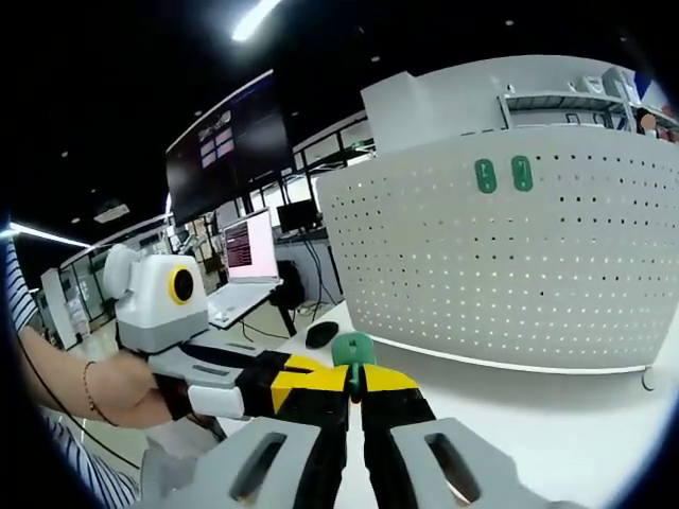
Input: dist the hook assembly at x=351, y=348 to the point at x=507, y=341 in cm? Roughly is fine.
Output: 30
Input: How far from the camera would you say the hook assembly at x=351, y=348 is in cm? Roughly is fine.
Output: 12
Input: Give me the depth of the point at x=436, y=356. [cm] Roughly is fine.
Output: 38
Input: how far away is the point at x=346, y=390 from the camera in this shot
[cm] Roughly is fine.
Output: 8
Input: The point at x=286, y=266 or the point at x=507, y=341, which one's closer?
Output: point at x=507, y=341
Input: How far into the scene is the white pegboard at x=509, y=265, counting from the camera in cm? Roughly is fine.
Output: 25
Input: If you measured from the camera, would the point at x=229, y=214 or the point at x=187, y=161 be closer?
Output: point at x=187, y=161
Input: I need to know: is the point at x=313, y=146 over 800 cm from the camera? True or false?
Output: false
